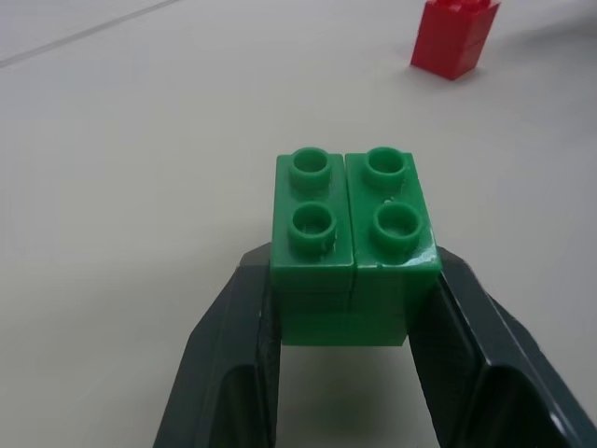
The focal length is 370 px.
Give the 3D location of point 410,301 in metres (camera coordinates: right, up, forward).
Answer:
(0.023, -0.016, 0.076)

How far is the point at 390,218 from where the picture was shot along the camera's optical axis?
75 millimetres

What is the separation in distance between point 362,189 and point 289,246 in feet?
0.07

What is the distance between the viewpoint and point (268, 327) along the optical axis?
6.6 centimetres

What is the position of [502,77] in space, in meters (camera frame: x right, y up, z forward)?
(0.119, 0.087, 0.212)

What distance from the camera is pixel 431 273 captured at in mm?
69

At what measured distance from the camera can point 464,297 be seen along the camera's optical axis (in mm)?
67

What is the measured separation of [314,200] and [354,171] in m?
0.01

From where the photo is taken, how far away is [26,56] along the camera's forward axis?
0.23 meters

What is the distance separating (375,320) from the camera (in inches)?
3.16

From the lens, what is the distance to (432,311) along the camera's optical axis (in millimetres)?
72

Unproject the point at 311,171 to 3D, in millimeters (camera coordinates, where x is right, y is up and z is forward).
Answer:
(3, 13, 86)

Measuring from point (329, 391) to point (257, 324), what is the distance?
2.7cm

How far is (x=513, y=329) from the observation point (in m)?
0.06

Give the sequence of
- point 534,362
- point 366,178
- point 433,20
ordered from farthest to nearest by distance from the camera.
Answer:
point 433,20 → point 366,178 → point 534,362

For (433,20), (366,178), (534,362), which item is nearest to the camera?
(534,362)

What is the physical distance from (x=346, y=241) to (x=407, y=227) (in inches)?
0.51

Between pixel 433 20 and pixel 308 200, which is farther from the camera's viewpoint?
pixel 433 20

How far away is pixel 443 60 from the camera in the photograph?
208mm

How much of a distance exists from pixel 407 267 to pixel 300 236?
0.068 ft

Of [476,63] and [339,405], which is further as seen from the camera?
[476,63]
